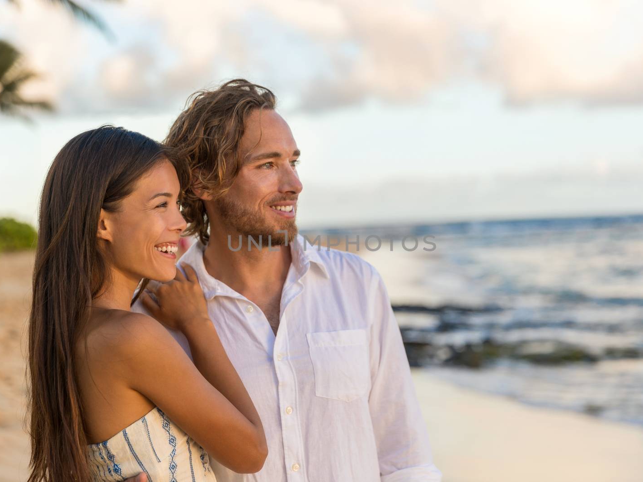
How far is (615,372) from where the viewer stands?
884cm

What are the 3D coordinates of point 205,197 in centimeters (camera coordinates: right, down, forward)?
(-49, -18, 290)

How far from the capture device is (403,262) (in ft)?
84.1

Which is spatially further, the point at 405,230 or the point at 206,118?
the point at 405,230

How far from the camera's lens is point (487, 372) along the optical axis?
29.5 ft

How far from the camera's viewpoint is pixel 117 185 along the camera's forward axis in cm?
218

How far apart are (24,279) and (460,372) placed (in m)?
12.4

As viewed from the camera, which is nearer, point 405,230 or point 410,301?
point 410,301

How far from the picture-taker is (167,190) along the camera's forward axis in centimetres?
228

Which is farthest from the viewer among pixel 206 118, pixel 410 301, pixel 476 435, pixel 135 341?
pixel 410 301

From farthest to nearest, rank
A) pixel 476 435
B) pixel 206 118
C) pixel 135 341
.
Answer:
pixel 476 435
pixel 206 118
pixel 135 341

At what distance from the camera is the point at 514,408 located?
7.24 metres

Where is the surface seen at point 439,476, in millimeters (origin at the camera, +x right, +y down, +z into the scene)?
(445, 891, 2606)

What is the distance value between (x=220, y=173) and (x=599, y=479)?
4.28m

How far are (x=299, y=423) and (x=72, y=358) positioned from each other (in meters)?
0.81

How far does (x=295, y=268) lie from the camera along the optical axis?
9.00 feet

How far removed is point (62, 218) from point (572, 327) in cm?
1135

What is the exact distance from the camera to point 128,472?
6.89 feet

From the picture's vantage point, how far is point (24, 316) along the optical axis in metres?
12.5

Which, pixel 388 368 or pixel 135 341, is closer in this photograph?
pixel 135 341

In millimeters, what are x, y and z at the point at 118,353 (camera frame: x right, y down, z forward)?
(-584, 323, 1995)

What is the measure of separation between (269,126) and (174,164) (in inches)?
22.1

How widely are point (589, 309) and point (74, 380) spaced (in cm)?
1358
